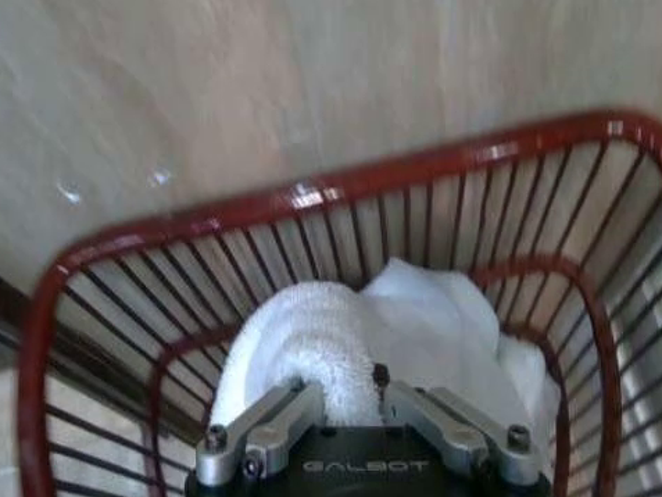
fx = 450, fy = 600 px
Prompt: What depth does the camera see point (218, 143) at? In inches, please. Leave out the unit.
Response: 9.6

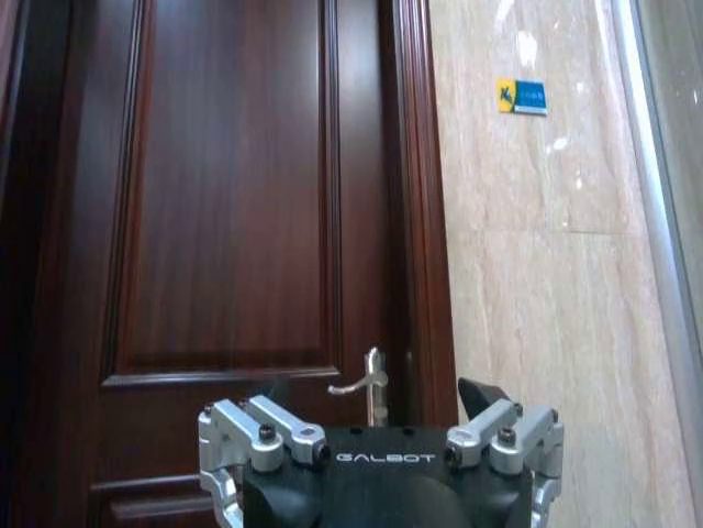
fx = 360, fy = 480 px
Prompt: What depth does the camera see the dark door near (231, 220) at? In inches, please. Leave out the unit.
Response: 28.7

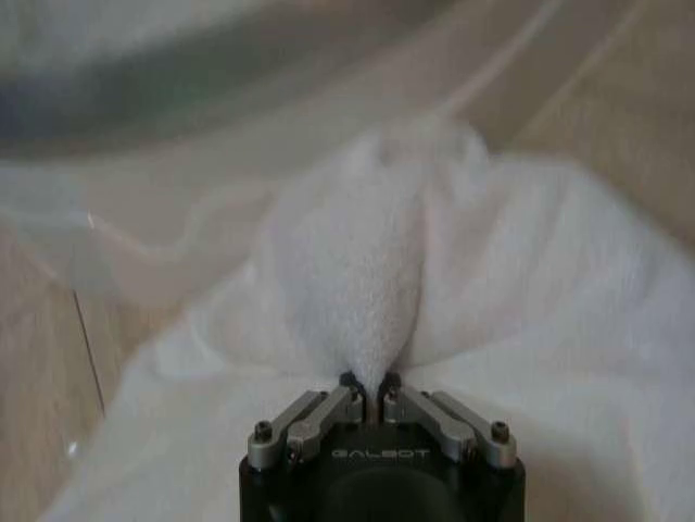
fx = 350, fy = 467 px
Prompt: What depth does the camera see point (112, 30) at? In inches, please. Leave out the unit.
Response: 10.0

